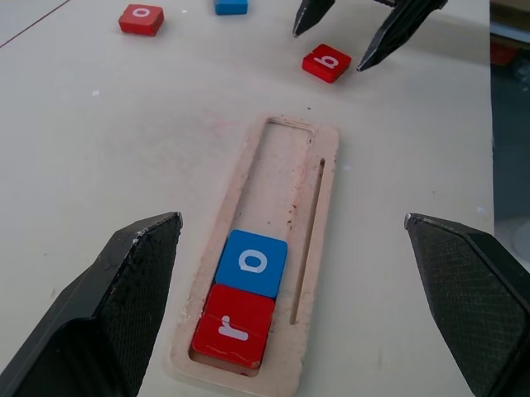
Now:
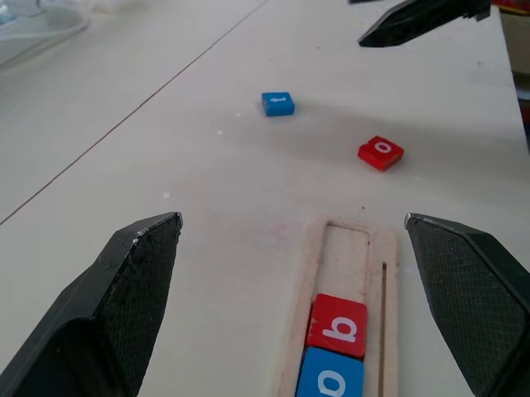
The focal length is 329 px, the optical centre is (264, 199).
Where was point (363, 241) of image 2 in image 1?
[304, 138]
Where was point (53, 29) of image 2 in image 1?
out of view
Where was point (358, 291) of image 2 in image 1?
[293, 185]
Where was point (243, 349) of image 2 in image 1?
hidden
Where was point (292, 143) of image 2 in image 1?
[241, 43]
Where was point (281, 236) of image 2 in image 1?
[218, 134]
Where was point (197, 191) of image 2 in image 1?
[132, 88]
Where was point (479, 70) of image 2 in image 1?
out of view
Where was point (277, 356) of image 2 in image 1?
[202, 244]
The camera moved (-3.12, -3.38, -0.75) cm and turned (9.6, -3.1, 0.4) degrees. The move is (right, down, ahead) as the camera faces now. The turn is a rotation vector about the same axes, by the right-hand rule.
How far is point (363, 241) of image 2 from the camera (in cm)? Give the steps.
Match in image 1: (304, 138)
Lens distortion: small
With the camera's turn undone = (304, 138) rotated by (-9.6, 3.1, -0.4) degrees = (321, 193)
Disparity in y = 193 − 241 = -48 px
Pixels from centre = 193 − 199 = -6 px
Depth = (focal length × move down − pixels from centre × move ahead) / disparity = (329 × (-3.38) − (-6) × (-0.75)) / (-48) = (-1112.02 − 4.5) / (-48) = -1116.52 / (-48) = 23.3 cm
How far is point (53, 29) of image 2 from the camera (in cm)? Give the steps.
Match in image 1: out of view, so can't triangulate
Depth by eye ≈ 42.7 cm
